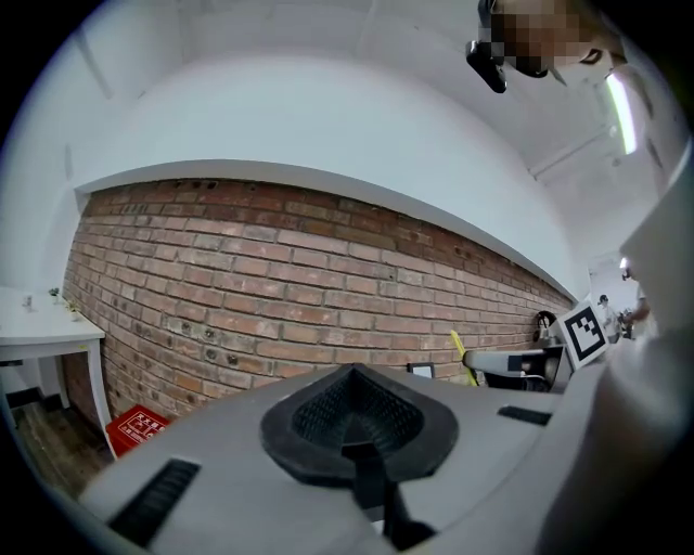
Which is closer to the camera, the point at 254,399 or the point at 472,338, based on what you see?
the point at 254,399

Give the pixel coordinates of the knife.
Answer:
(460, 356)

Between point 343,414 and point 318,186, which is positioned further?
point 318,186

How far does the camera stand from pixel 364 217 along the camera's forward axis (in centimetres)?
58.0

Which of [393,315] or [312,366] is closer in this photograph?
[312,366]

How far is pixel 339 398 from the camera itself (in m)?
0.087

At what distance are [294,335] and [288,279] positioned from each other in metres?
0.171

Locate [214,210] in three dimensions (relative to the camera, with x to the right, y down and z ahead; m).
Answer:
(-0.478, -0.243, 0.458)

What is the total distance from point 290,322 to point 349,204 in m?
0.458

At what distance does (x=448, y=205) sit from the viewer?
51.1cm

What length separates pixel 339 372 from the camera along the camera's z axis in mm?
98

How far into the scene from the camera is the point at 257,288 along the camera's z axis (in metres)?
0.457

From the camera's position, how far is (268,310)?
1.488 feet

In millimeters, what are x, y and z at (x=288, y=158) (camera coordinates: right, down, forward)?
(-176, -354, 401)

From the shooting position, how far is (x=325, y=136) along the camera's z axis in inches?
17.47

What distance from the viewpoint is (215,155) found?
1.147 feet

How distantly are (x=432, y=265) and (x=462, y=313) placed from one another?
0.846ft

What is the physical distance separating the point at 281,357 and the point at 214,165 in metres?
0.645
